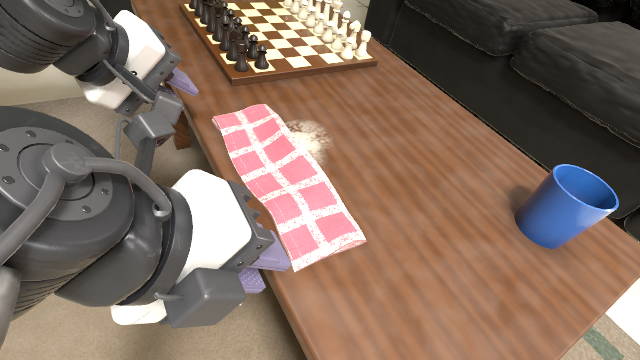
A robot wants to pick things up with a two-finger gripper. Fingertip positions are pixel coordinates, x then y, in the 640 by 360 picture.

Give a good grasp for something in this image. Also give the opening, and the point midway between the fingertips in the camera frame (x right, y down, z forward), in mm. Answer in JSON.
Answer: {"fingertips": [[537, 179], [602, 225]], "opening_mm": 90, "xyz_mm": [329, 28, 433]}

